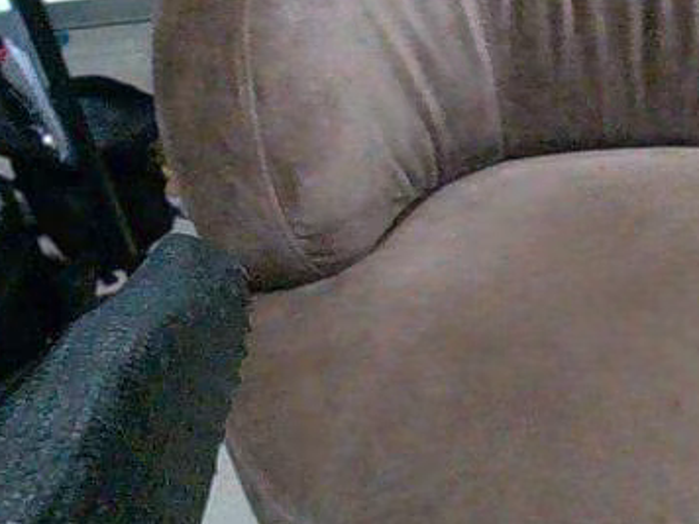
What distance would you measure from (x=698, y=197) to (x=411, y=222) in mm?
267

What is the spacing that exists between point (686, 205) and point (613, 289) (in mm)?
149

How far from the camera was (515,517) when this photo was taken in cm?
49.3

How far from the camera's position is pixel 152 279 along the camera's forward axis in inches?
3.68

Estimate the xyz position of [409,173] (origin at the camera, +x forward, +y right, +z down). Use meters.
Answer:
(0.753, 0.056, -0.083)

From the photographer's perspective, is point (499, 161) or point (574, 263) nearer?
point (574, 263)

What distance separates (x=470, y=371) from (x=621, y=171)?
0.31 metres

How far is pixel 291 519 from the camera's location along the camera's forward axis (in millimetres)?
568

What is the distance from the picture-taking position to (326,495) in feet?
1.82

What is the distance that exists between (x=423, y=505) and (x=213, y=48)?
14.32 inches

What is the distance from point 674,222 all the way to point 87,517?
0.67 m

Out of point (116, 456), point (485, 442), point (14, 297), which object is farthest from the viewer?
point (14, 297)

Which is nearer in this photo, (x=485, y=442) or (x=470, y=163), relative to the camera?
(x=485, y=442)

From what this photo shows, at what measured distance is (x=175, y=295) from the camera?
0.296 feet

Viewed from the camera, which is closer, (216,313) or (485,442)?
(216,313)

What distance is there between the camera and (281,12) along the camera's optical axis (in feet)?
2.06

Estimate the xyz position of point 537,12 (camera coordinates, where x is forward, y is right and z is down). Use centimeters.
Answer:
(74.3, 17.9, -23.9)

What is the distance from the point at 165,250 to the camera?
10.3 centimetres

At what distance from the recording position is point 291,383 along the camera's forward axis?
62.0 cm

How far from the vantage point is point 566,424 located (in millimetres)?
521

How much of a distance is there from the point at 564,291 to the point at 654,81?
0.28m

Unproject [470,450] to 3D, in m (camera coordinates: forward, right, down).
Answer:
(0.528, 0.080, 0.125)

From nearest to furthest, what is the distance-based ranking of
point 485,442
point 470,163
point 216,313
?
point 216,313
point 485,442
point 470,163
